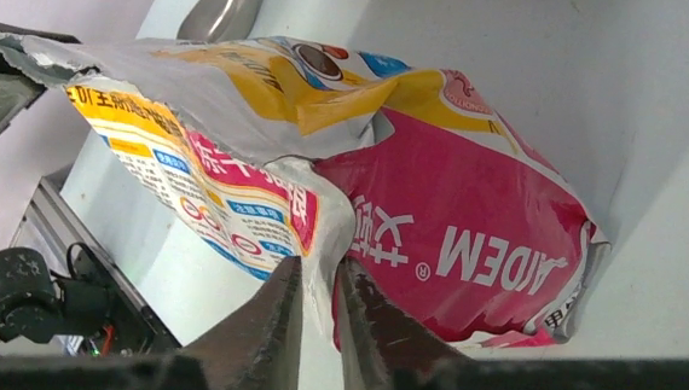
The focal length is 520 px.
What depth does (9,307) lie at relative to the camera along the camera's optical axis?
1.625 feet

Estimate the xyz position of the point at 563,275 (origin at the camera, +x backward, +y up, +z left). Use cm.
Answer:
(-30.3, -4.7, -12.6)

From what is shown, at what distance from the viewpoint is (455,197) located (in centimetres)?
23.7

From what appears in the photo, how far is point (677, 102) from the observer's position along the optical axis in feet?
1.089

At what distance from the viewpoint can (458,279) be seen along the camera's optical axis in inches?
9.55

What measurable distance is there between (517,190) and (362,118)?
117mm

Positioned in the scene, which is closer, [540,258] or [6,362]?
[6,362]

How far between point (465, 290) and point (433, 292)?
0.86 inches

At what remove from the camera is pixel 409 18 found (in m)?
0.469

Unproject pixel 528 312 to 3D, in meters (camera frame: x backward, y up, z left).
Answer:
(-0.291, -0.065, -0.102)

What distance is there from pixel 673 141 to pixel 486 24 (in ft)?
0.548

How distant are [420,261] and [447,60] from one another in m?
0.256

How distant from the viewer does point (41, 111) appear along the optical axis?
761 millimetres

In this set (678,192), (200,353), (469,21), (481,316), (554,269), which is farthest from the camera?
(469,21)

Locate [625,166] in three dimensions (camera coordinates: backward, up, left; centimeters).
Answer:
(-33.9, 1.8, -17.9)

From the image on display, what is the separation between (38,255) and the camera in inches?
21.58

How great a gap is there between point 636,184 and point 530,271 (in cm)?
11.4

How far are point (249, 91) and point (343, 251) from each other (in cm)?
6.2

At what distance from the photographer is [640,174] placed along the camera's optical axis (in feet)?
1.092

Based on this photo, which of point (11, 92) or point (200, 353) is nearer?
point (200, 353)

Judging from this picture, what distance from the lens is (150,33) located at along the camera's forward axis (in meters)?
0.726

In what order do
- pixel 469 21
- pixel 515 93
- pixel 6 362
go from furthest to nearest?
pixel 469 21
pixel 515 93
pixel 6 362
